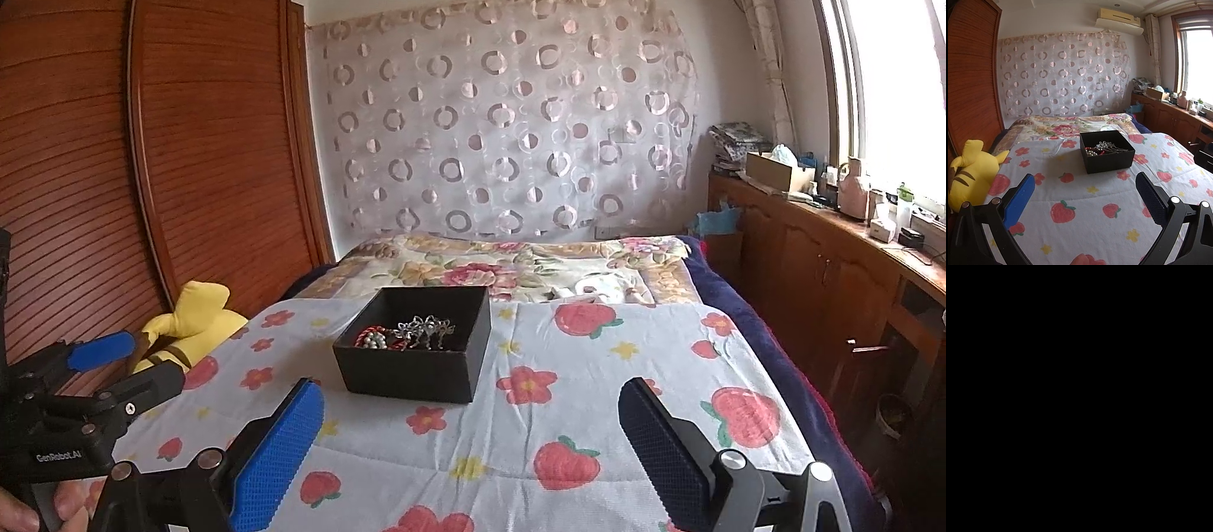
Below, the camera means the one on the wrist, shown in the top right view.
Depth difference? the floral quilt at (x=1073, y=126) vs. the black open box at (x=1107, y=155). Roughly is fine.
It's 100 cm farther away.
Which one is more distant from the lens: the spot at (x=1141, y=188) or the strawberry-print bedspread at (x=1085, y=204)?
The strawberry-print bedspread at (x=1085, y=204), I'd say.
what is distance of the spot at (x=1041, y=126) to the camera
Roughly is fine.
That's 124 cm.
How distant is the black open box at (x=1107, y=155) from the floral quilt at (x=1073, y=126)? Roughly is fine.
I'd say 102 cm.
